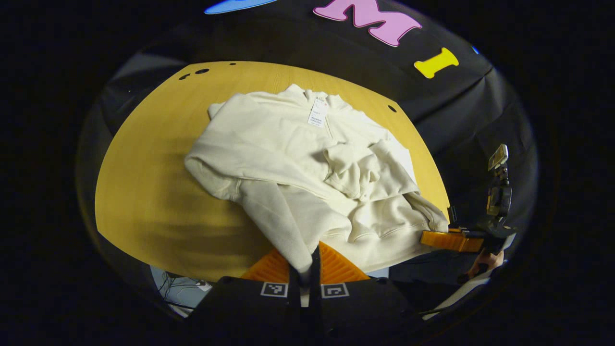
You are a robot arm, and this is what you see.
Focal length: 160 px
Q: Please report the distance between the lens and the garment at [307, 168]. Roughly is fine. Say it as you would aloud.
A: Twenty-five centimetres.
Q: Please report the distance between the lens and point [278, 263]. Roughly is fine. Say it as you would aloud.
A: Nine centimetres.
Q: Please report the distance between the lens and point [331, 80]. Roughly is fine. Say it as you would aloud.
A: Fifty centimetres.
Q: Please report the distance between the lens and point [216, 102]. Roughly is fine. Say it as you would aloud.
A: Twenty-nine centimetres.
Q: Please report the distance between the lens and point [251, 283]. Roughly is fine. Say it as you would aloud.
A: Six centimetres.
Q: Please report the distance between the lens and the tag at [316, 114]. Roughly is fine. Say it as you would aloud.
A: Thirty-five centimetres.
